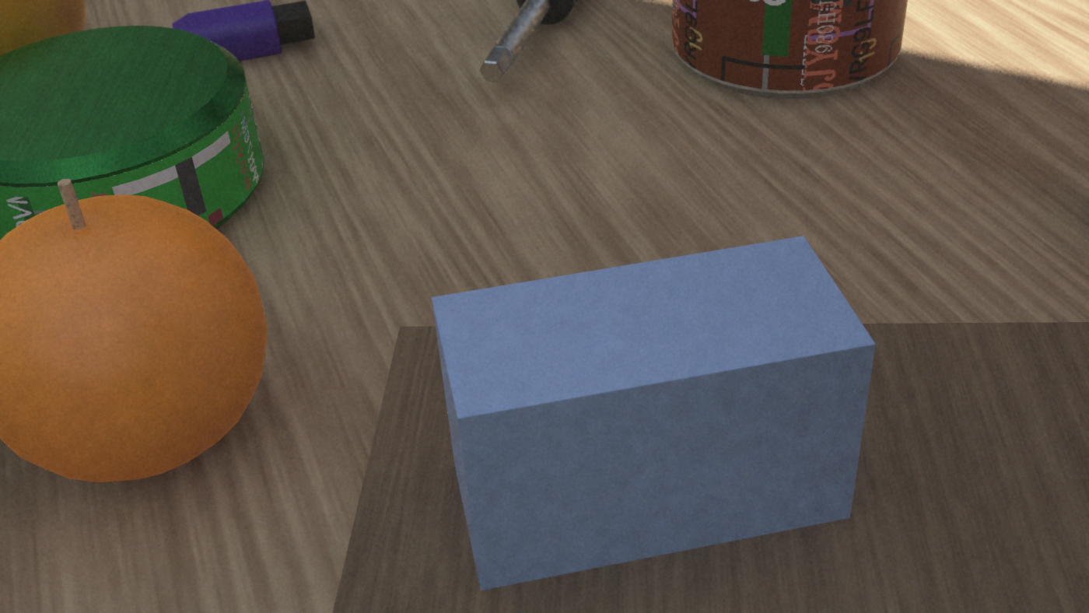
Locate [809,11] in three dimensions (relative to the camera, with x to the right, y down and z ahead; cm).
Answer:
(7.7, -8.6, 35.5)

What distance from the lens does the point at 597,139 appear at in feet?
1.20

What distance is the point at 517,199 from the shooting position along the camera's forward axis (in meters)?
0.34

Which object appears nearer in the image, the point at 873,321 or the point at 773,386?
the point at 773,386

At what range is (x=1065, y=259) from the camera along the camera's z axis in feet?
1.00

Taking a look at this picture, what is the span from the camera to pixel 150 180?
0.31 meters

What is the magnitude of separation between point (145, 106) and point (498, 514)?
16.6 cm

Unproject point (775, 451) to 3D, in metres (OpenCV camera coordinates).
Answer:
(0.043, 0.027, 0.226)

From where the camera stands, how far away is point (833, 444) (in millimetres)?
228

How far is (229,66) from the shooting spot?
1.110ft

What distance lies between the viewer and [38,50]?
1.154ft

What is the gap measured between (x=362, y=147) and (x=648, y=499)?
18.1 centimetres

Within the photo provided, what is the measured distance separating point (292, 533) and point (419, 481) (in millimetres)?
28

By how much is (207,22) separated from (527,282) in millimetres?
226

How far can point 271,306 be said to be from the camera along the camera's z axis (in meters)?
0.31

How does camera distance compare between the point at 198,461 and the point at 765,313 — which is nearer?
the point at 765,313

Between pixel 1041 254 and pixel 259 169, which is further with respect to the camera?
pixel 259 169
